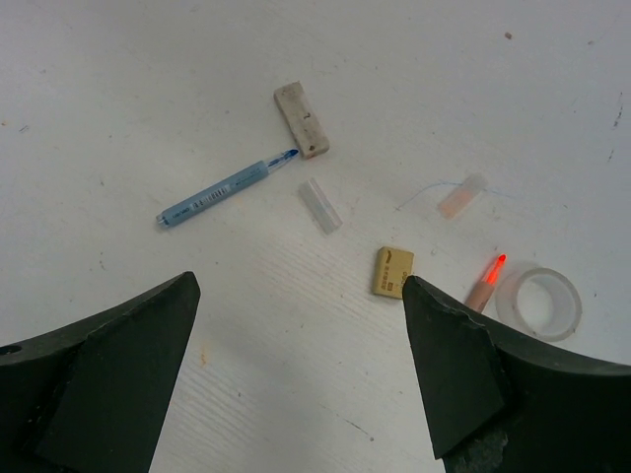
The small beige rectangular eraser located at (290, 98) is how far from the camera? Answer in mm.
275 mm
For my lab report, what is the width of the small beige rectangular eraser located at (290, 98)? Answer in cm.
2.0 cm
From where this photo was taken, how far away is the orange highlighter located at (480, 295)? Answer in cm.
26.4 cm
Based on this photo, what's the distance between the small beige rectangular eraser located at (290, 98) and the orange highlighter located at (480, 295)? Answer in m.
0.192 m
